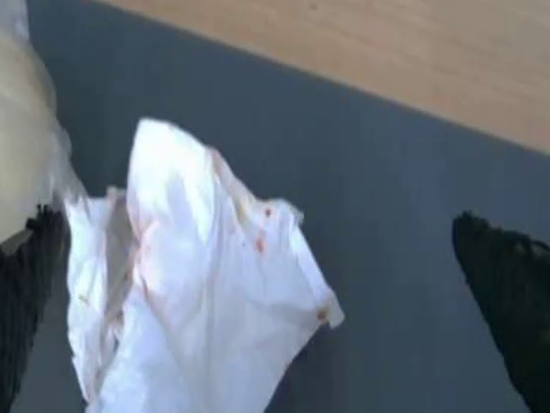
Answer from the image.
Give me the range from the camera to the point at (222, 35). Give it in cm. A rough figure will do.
22 centimetres from the camera.
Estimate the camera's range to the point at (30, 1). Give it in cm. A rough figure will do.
19 centimetres, roughly.
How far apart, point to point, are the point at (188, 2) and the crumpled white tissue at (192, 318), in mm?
I'd say 137 millimetres.
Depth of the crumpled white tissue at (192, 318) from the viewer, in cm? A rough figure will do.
About 13 centimetres.
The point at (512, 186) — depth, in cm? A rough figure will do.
Close to 24 centimetres.
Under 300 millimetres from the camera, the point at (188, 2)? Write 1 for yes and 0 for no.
1
